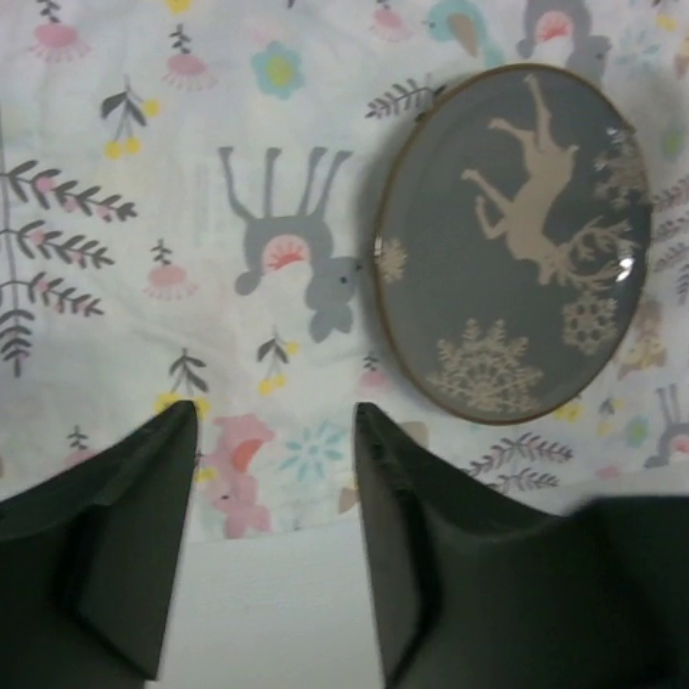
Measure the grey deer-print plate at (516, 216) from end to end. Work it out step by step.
Actual span ~ 20.8 cm
Opposite edges: (489, 422), (534, 64)
Span in pixels = sqrt((534 - 489)**2 + (422 - 64)**2) = 361 px
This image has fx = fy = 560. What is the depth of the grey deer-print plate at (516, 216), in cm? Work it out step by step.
Distance from the camera = focal length * actual span / span in pixels = 560 * 20.8 / 361 = 32.3 cm
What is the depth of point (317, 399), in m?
0.317
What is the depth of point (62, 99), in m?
0.243
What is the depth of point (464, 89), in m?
0.296
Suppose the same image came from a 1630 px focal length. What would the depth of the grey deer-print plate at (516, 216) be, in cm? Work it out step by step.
Distance from the camera = focal length * actual span / span in pixels = 1630 * 20.8 / 361 = 93.9 cm
